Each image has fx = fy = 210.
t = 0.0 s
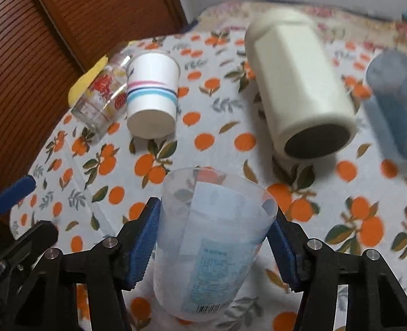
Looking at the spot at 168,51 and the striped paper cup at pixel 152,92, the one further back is the spot at 168,51.
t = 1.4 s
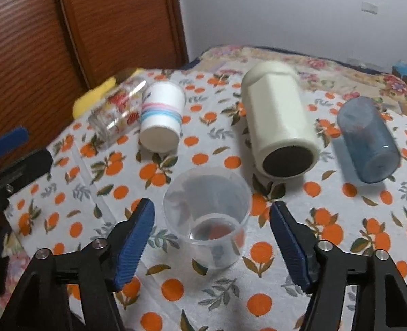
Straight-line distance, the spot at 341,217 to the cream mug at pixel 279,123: 12.0 cm.
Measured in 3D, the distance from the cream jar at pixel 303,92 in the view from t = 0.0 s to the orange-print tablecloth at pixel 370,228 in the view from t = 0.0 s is 12.1 cm.
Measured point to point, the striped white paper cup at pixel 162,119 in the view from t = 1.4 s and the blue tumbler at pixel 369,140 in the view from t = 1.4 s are 24.3 cm apart.
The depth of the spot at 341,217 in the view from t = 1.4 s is 18.0 cm.
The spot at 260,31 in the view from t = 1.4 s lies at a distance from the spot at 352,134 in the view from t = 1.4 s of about 200.9 cm.
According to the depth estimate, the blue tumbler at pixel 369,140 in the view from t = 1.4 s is 17.8 cm from the camera.
